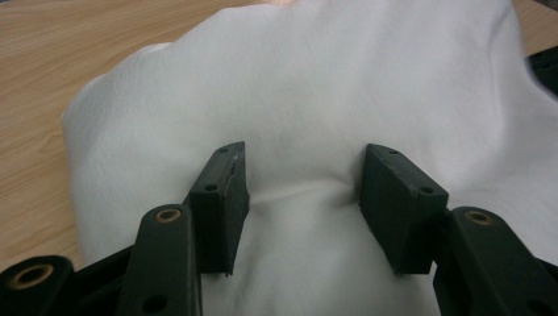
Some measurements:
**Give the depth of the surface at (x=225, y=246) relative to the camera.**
8.0 centimeters

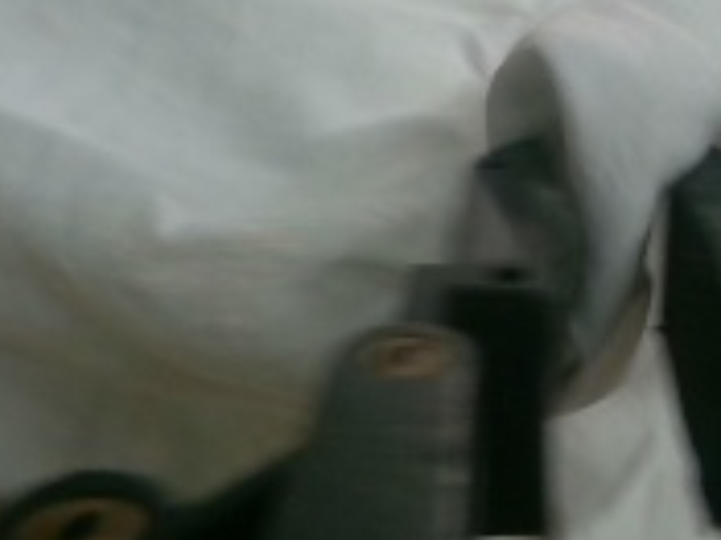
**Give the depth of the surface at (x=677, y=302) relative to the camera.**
8.7 centimeters

